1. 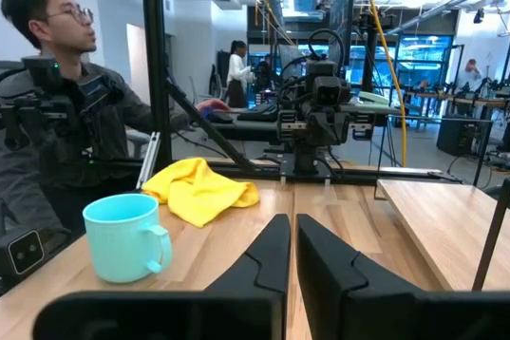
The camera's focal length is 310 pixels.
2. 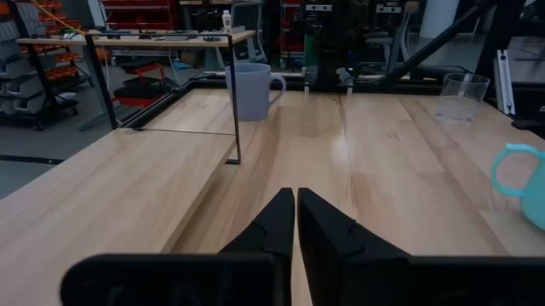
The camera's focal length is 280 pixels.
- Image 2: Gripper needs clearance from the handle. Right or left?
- Left
